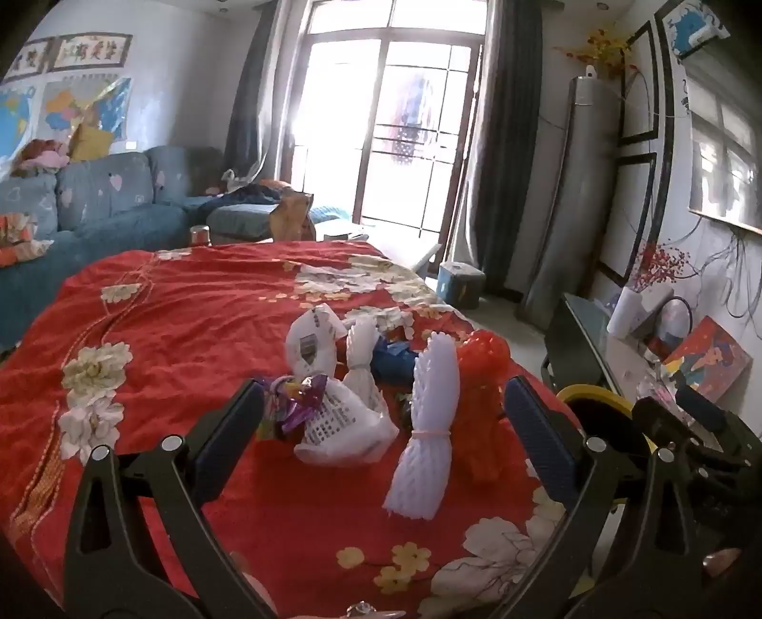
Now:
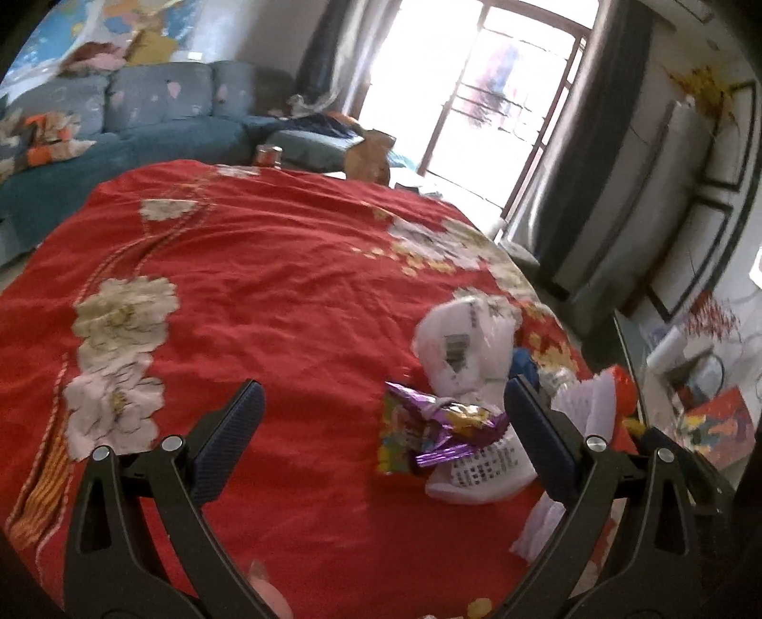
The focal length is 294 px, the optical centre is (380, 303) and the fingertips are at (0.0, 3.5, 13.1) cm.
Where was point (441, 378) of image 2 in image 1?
[296, 368]
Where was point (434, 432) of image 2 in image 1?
[286, 404]
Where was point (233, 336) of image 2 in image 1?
[168, 371]
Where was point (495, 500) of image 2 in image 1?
[348, 457]
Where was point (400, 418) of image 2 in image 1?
[272, 403]
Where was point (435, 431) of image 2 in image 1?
[286, 403]
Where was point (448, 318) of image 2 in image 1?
[300, 325]
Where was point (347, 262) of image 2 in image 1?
[253, 308]
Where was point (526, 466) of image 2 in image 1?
[367, 424]
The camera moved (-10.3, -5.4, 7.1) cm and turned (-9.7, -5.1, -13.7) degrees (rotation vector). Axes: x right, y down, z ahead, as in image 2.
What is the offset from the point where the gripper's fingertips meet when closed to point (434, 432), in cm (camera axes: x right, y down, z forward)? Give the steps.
In image 1: (286, 404)
Lens distortion: too large to triangulate
Estimated depth: about 16.6 cm
Right of the camera: about 3.3 cm
Down from the camera: about 7.9 cm
Offset = (right, down, depth) - fingertips = (3.3, 7.9, 16.6) - (0.0, 3.5, 13.1) = (3.3, 4.4, 3.5) cm
Would closing now pinch that exact spot? no
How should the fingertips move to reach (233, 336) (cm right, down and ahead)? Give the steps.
In image 1: (168, 371)
Lens distortion: large, but it mostly cancels out here
With the camera's turn undone = (168, 371) rotated by (9.7, 5.1, 13.7) degrees = (204, 273)
Shift in y = 273 - 336 = -63 px
Pixels from centre = 273 - 303 = -30 px
Depth = (focal length * move down - pixels from centre * move ahead) / shift = (294 * (-5.4) - (-30) * 7.1) / (-63) = (-1587.6 - (-213)) / (-63) = -1374.6 / (-63) = 21.8 cm
Right of the camera: about -12.0 cm
Down from the camera: about 2.7 cm
Offset = (right, down, depth) - fingertips = (-12.0, 2.7, 21.8) - (0.0, 3.5, 13.1) = (-12.0, -0.8, 8.7) cm
Would closing now pinch that exact spot? no
